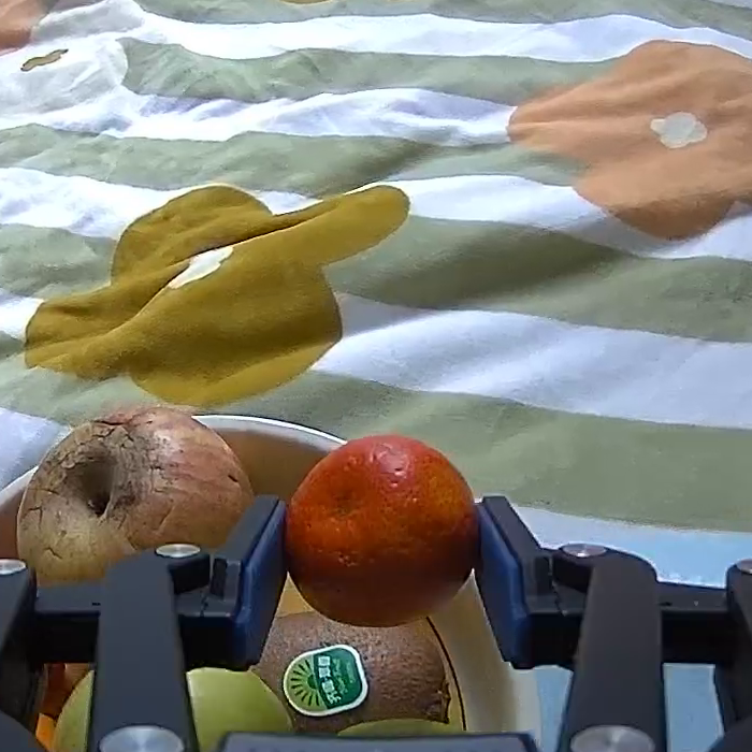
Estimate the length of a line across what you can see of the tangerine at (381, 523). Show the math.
Actual size ≈ 3.2 cm
Opposite edges: (381, 436), (381, 626)
Size in pixels = 626 − 436 = 190 px
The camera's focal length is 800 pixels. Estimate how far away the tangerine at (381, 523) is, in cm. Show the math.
Distance = focal length × actual size ÷ size in pixels = 800 × 3.2 ÷ 190 = 13.5 cm
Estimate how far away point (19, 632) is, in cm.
7.9
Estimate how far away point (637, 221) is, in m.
0.563
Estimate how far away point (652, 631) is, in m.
0.076
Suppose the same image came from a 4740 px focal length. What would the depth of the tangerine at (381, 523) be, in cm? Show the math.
Distance = focal length × actual size ÷ size in pixels = 4740 × 3.2 ÷ 190 = 79.8 cm
